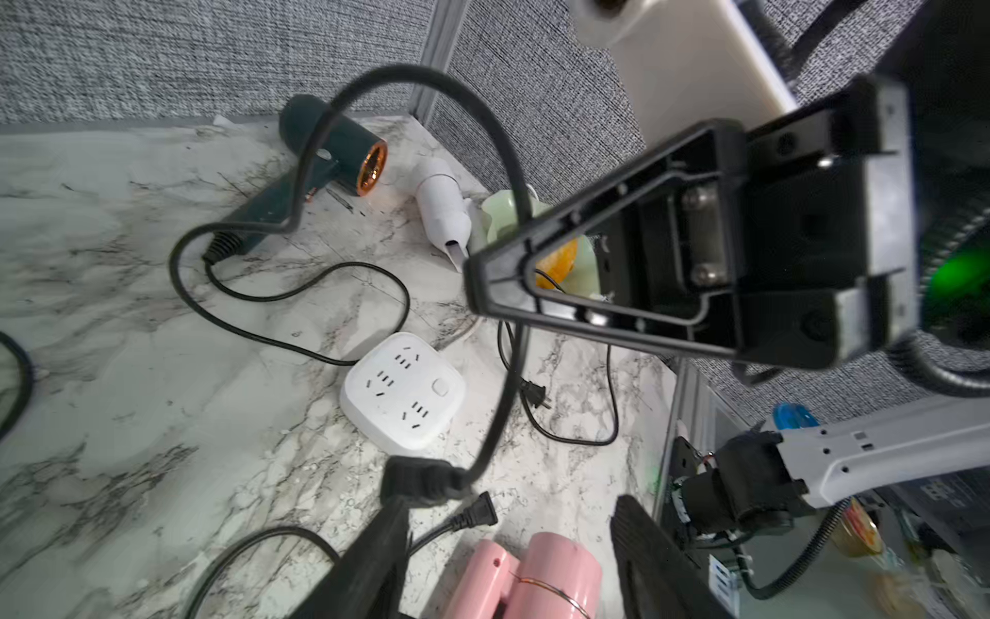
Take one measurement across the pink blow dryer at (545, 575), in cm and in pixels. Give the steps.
Actual size ≈ 10.9 cm
Edge pixels: (463, 575), (601, 575)
Apparent size = 601 - 463 = 138 px
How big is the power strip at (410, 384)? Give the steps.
Actual size ≈ 9.7 cm
Edge pixels: (364, 433), (439, 355)
Apparent size = sqrt((439 - 364)^2 + (433 - 355)^2) = 108 px
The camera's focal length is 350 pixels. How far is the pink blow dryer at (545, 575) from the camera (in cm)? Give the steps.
Depth = focal length * actual size / apparent size = 350 * 10.9 / 138 = 27.6 cm
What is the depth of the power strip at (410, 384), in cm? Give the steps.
Depth = focal length * actual size / apparent size = 350 * 9.7 / 108 = 31.4 cm
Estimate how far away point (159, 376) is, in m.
0.257
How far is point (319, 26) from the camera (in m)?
0.485
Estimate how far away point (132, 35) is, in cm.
35.1
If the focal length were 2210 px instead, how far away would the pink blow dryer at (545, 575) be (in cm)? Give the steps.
Depth = focal length * actual size / apparent size = 2210 * 10.9 / 138 = 174.6 cm
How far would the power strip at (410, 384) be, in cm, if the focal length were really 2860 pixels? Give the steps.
Depth = focal length * actual size / apparent size = 2860 * 9.7 / 108 = 256.9 cm
